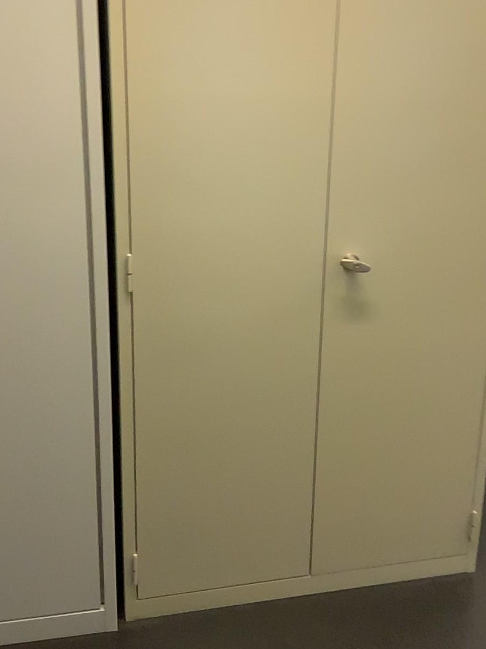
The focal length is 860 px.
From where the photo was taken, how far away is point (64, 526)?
2.14 meters

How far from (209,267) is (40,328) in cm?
41

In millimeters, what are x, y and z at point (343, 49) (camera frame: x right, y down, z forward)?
(223, -609, 1871)

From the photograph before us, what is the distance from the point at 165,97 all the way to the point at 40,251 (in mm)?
429

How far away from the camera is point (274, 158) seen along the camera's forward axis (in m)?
1.93

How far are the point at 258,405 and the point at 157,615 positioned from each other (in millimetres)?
630

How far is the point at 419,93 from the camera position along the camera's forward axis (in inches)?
76.6

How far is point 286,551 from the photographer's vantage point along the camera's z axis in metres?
2.35

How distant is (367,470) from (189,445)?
49 centimetres

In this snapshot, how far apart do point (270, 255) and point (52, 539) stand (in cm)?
87

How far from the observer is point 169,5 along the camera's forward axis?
1757 millimetres

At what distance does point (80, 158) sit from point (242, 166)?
36 cm

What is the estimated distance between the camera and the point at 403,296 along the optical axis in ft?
7.00

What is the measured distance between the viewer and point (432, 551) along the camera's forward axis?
2443mm

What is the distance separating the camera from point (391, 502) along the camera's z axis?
7.74 ft

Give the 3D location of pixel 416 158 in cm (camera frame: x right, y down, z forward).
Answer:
(41, -39, 200)

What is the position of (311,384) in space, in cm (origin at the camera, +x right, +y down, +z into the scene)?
(17, 15, 217)

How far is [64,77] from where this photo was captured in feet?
5.74
